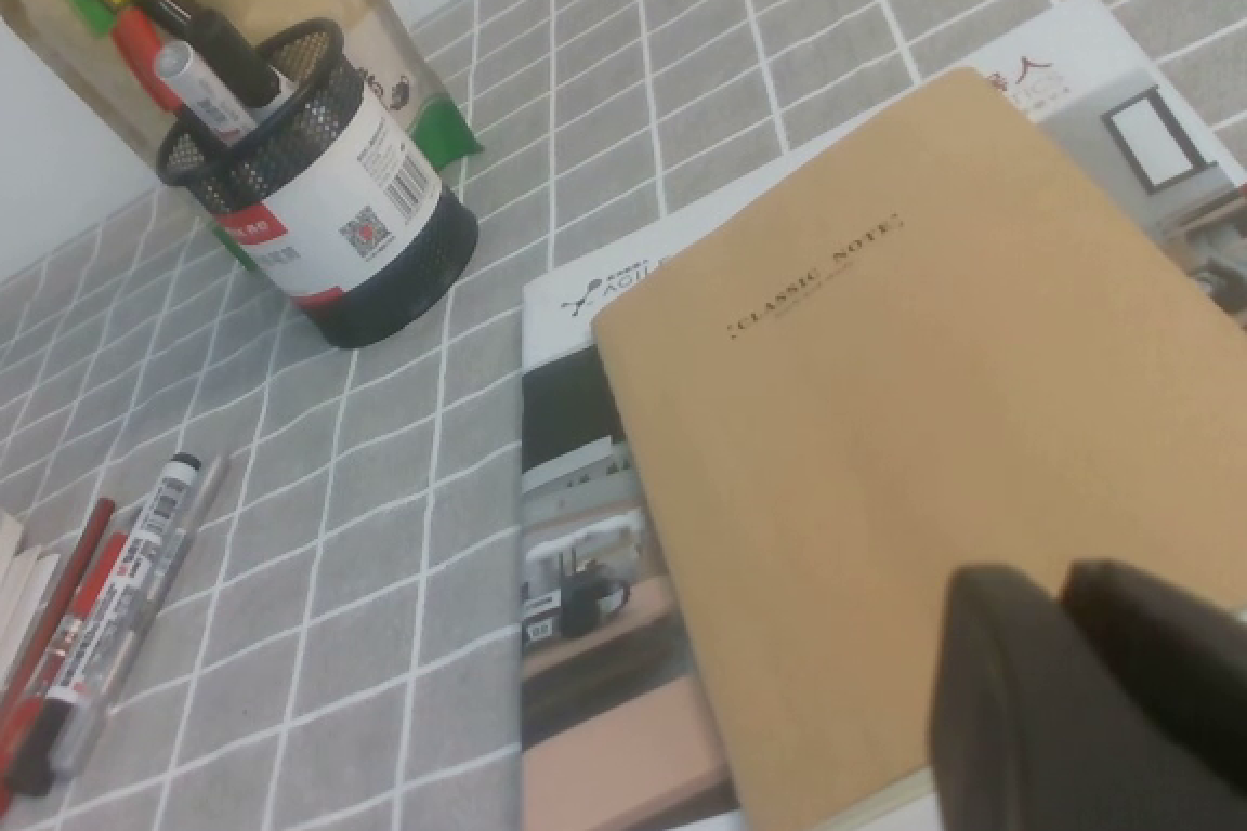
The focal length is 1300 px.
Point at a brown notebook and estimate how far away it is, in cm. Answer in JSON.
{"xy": [880, 392], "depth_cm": 33.5}
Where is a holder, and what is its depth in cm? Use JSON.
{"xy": [330, 198], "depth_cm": 47.9}
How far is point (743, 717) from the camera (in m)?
0.296
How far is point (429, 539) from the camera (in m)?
0.425
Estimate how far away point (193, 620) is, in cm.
47.2
